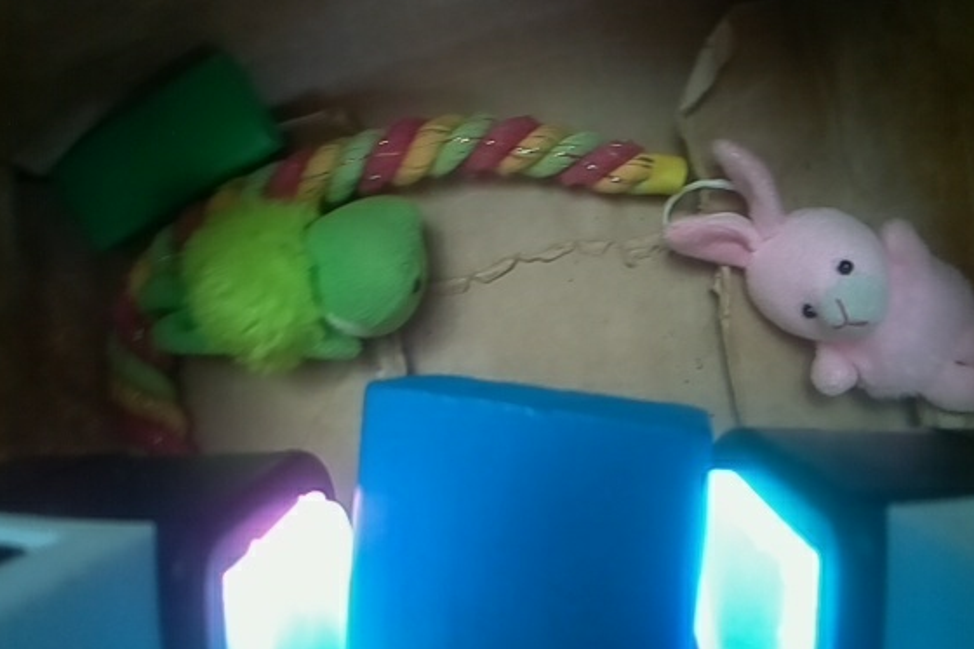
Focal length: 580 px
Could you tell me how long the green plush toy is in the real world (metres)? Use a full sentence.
The physical length of the green plush toy comes to roughly 0.073 m.

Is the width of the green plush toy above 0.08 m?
Nope.

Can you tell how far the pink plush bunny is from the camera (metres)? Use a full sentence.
In this image, the depth of the pink plush bunny is roughly 0.155 m.

